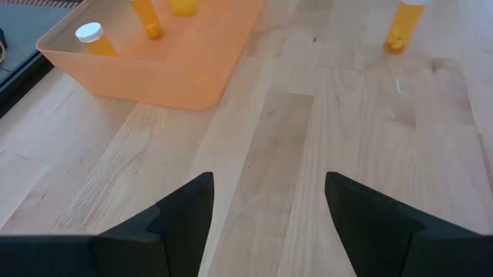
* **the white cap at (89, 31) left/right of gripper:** left
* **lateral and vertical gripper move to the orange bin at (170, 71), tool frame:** 0.076 m left, 0.038 m up
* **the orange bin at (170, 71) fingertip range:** 0.147 m
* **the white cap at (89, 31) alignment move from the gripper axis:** 0.173 m left, 0.074 m up
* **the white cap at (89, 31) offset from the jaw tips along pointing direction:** 0.178 m
